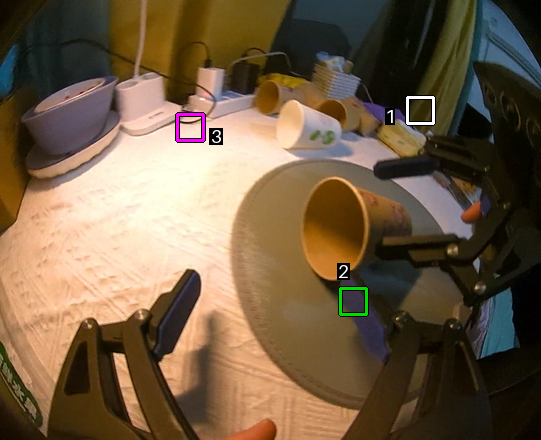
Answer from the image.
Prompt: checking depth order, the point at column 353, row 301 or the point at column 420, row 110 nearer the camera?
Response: point at column 353, row 301

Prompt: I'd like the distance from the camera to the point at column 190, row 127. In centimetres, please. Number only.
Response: 29.1

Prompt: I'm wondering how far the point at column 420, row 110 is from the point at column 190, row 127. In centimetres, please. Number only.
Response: 116.4

